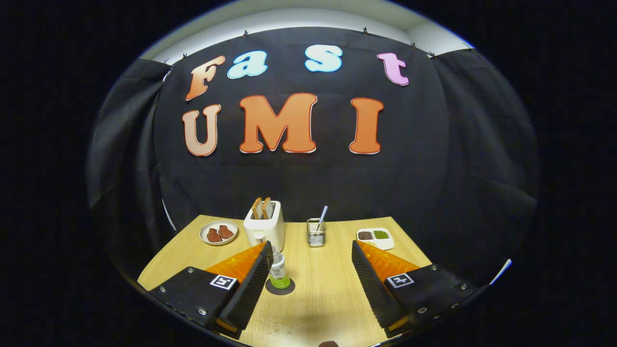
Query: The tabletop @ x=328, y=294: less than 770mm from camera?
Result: yes
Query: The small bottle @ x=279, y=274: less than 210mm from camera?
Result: no
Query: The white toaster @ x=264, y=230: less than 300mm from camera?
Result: no
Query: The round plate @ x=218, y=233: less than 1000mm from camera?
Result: yes
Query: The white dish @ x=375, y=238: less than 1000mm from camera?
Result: yes
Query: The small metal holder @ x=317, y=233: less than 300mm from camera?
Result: no
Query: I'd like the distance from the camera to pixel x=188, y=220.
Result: roughly 861mm
